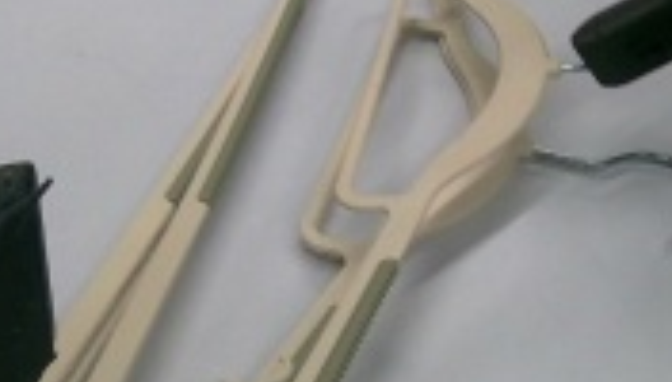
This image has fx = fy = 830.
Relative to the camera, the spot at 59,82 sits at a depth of 36.9 cm.
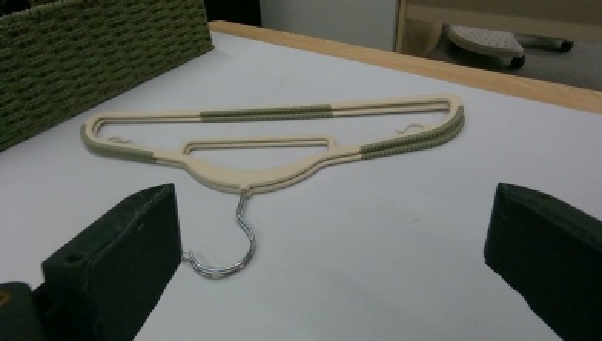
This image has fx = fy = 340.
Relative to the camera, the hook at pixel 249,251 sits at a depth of 24.0 cm.
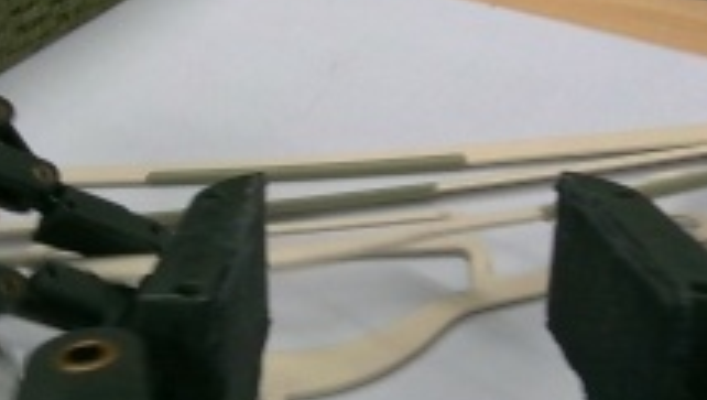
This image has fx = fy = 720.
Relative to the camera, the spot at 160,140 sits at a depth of 36.3 cm.
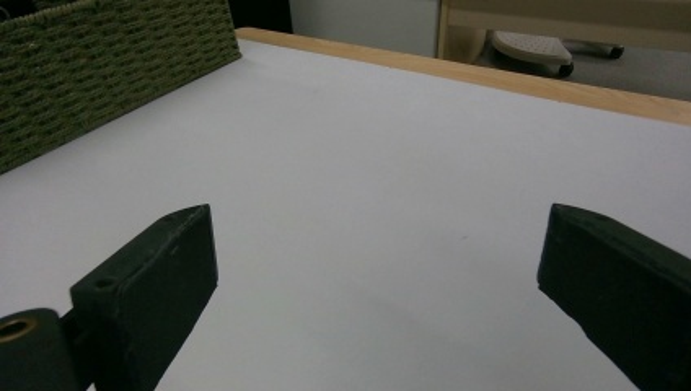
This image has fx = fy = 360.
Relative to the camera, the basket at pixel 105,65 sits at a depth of 39.0 cm.
